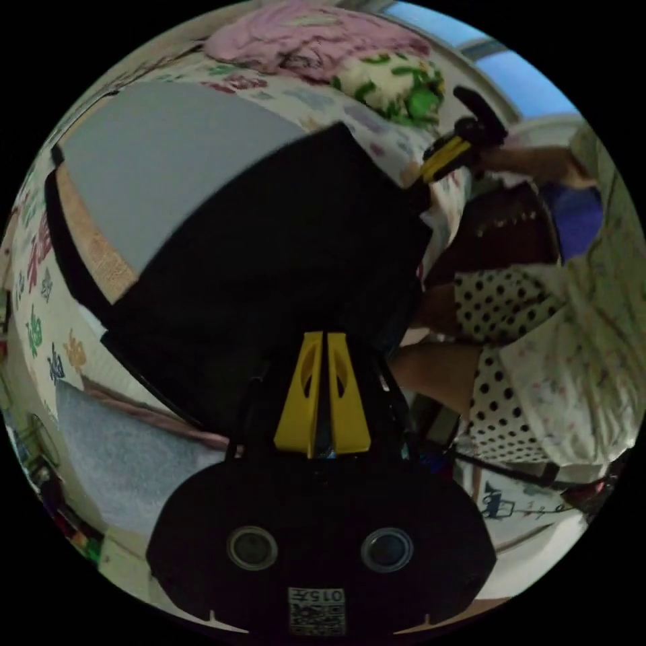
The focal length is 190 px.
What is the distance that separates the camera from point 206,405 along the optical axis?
0.23 m

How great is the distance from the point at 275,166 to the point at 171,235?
20.9cm

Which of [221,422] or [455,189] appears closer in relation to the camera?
[221,422]

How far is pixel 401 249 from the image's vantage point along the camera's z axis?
0.37 meters

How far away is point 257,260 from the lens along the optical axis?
0.26 meters

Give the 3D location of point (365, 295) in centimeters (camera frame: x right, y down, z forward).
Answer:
(7.0, -5.9, 33.5)

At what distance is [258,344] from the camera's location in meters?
0.26

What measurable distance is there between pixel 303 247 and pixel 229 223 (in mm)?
122

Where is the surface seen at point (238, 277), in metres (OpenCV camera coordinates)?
(-0.125, -0.072, 0.247)

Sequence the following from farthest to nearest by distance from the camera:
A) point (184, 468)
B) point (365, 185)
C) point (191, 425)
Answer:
point (365, 185)
point (191, 425)
point (184, 468)

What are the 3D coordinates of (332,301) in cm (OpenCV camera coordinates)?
(1.0, -4.4, 30.9)

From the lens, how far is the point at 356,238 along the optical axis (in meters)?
0.32

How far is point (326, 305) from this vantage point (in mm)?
305

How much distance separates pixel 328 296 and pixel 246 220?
0.18 meters

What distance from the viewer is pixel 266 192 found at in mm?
252

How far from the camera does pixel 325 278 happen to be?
0.993 ft

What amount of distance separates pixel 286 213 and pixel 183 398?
0.32 meters

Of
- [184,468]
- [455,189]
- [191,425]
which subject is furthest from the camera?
[455,189]

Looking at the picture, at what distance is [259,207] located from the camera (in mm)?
250

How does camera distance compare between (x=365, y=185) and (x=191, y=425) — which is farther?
(x=365, y=185)

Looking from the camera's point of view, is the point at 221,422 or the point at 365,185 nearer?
the point at 221,422

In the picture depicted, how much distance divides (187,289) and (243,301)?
0.09 metres

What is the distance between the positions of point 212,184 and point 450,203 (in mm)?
708
